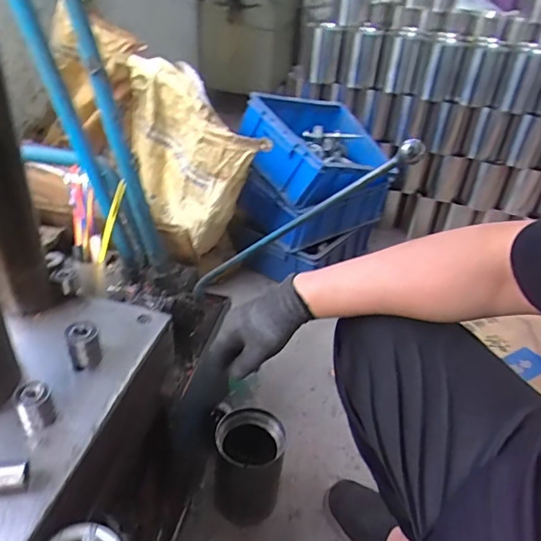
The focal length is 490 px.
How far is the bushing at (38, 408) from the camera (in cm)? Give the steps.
Edge pixels: (27, 382), (43, 429)
Actual span ≈ 5.0 cm
Span in pixels = sqrt((43 - 27)^2 + (429 - 382)^2) = 50 px
Depth = focal length * actual span / span in pixels = 490 * 5.0 / 50 = 49.0 cm
